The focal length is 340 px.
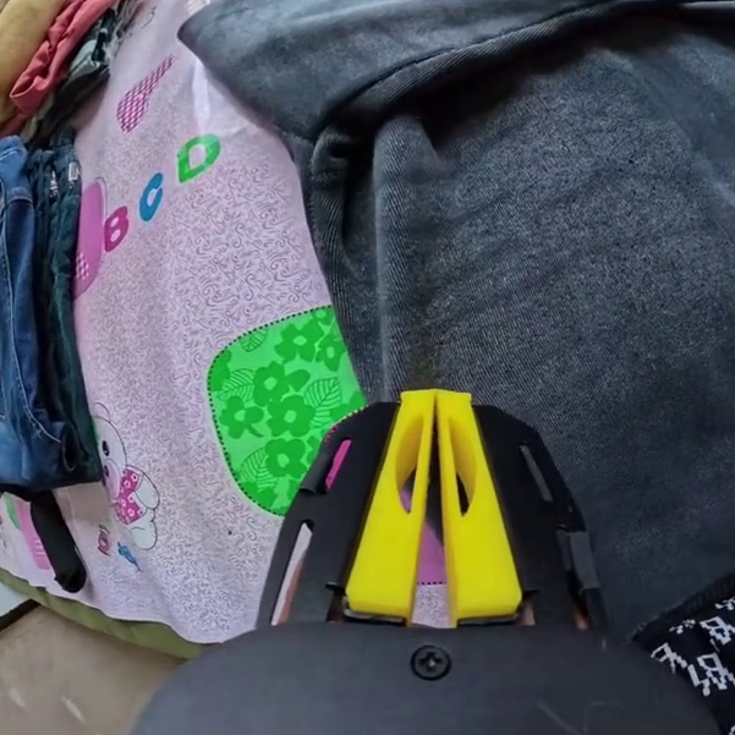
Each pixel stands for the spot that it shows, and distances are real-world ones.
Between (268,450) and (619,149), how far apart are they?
0.275 metres

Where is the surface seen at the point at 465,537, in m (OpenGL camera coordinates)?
(0.021, -0.038, -0.069)

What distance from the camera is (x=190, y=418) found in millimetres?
227

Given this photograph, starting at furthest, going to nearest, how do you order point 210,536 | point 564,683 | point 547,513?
1. point 210,536
2. point 547,513
3. point 564,683

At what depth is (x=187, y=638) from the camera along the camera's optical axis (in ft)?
0.801

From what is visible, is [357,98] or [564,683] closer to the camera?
[564,683]

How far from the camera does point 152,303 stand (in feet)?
0.793

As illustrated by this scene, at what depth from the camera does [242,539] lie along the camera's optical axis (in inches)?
8.39

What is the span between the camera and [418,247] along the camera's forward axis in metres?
0.167

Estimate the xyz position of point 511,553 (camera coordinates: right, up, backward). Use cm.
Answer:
(3.1, -4.1, -6.4)

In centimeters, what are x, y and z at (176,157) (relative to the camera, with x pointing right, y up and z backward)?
(-16.0, 17.2, -23.3)

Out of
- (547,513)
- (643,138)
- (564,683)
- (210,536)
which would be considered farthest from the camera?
(210,536)

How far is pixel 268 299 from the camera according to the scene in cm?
20.8

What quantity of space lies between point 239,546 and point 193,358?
133mm

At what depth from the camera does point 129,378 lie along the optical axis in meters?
0.258

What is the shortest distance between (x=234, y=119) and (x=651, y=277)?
0.976ft

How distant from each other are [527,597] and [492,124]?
22.2 centimetres

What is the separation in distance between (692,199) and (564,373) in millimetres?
142

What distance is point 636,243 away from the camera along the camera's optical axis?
0.460 feet

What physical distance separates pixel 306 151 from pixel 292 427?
16.3 centimetres

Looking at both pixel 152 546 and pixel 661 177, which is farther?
pixel 152 546

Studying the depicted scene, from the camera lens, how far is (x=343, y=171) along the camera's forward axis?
0.178 metres

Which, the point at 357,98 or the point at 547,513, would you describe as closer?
the point at 547,513
